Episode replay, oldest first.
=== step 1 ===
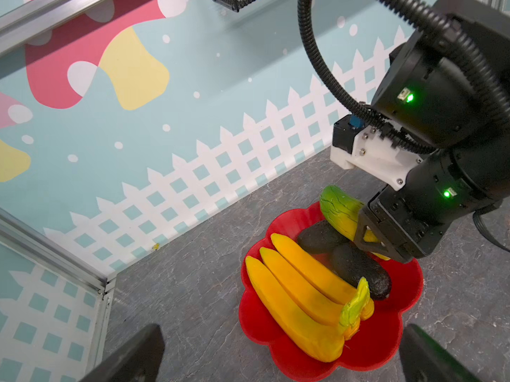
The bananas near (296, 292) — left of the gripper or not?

No.

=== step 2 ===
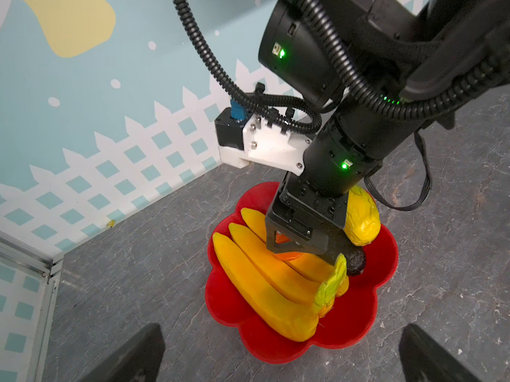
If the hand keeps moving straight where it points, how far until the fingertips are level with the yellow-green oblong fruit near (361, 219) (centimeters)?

The yellow-green oblong fruit near (361, 219): 17.9 cm.

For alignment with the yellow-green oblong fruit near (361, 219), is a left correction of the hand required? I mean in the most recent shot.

No.

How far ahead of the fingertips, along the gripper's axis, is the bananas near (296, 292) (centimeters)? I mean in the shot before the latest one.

I'd say 18.8 cm.

